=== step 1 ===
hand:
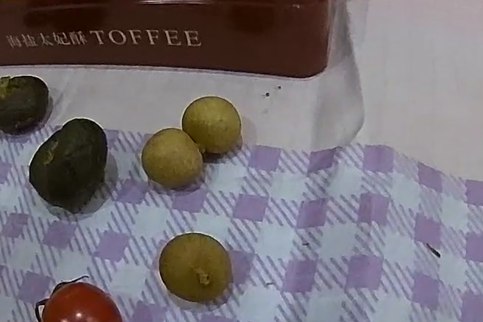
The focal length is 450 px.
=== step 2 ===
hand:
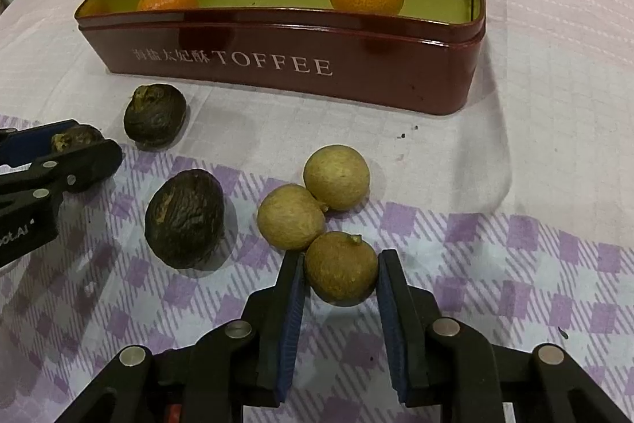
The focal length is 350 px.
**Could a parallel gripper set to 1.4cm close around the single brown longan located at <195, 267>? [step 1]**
no

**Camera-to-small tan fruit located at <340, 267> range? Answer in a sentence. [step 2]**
The camera is 10.8cm from the small tan fruit located at <340, 267>.

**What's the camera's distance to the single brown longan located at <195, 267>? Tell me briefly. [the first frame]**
Estimated at 14.9cm.

